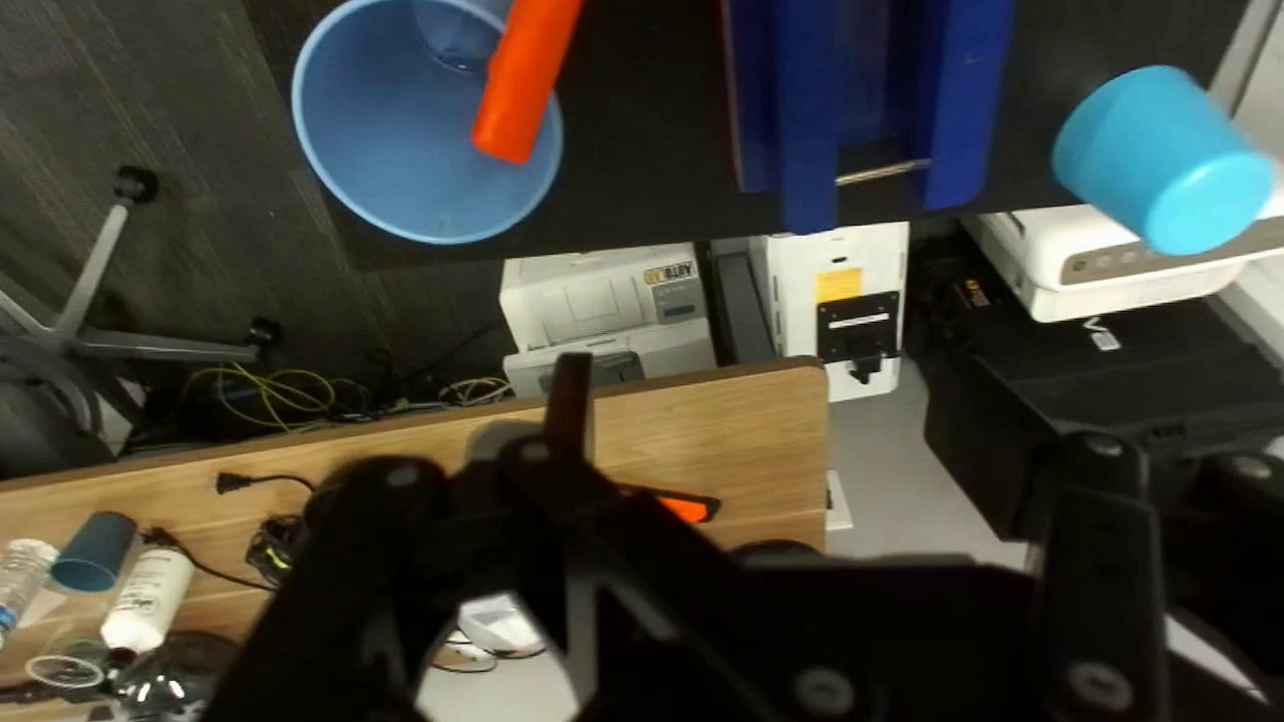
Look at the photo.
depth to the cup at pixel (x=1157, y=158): 0.352 meters
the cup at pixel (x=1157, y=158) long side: 0.099 meters
